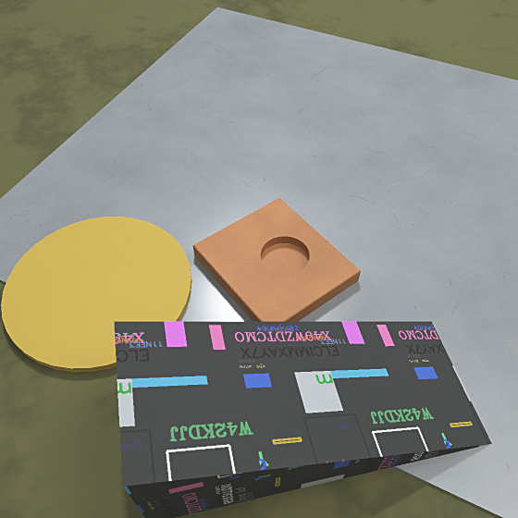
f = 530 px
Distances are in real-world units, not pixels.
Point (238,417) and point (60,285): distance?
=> 138mm.
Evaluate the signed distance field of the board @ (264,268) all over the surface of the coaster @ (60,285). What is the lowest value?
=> 5mm.
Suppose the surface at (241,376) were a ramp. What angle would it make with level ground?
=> 19°.
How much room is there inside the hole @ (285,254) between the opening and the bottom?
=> 6mm.
